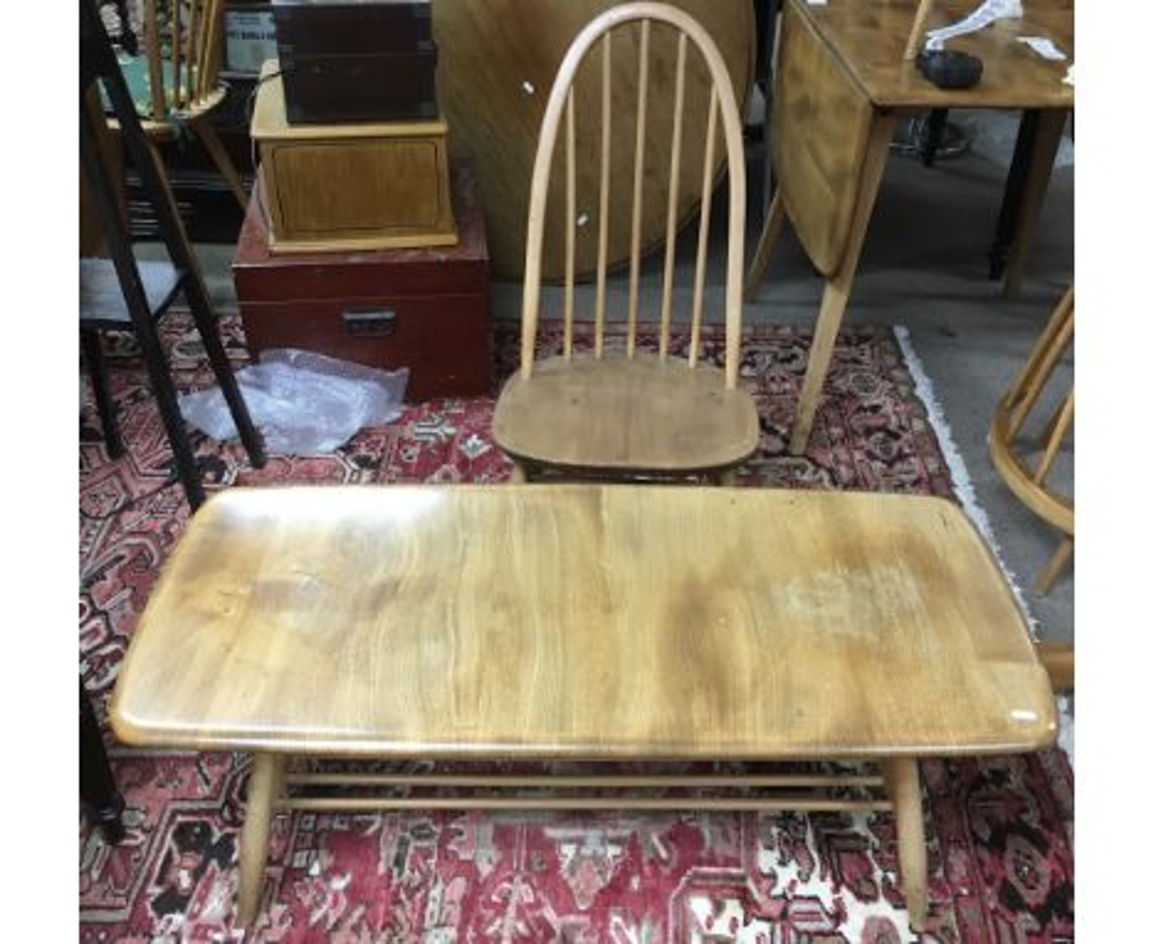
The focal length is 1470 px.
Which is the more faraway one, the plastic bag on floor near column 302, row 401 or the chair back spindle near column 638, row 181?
The more distant is the plastic bag on floor.

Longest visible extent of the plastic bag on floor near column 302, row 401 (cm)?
around 42 centimeters

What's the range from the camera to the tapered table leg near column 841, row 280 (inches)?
Roughly 100 inches from the viewpoint.

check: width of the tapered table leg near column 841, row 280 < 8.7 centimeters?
yes

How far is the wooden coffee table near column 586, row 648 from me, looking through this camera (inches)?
70 inches, roughly.

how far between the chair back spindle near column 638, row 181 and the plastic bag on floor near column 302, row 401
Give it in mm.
It comes to 836 millimeters.

